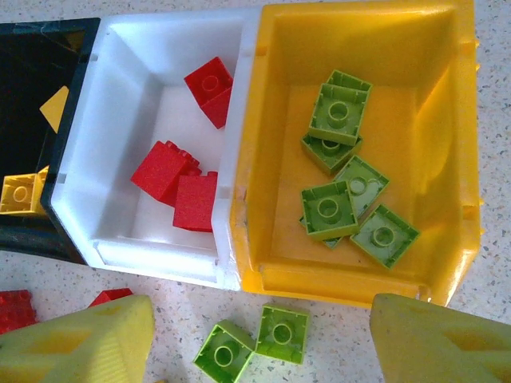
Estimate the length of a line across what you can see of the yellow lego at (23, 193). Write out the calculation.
True span ≈ 3.5 cm
Edge pixels: (21, 216), (25, 173)
Apparent span = √((25 − 21)² + (216 − 173)²) = 43 px
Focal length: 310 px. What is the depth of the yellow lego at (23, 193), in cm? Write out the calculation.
Distance = focal length × true span / apparent span = 310 × 3.5 / 43 = 25.2 cm
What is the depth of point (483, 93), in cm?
23.1
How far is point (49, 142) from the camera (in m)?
0.308
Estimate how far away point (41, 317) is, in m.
0.270
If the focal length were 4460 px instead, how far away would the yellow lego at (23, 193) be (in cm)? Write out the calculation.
Distance = focal length × true span / apparent span = 4460 × 3.5 / 43 = 363.0 cm
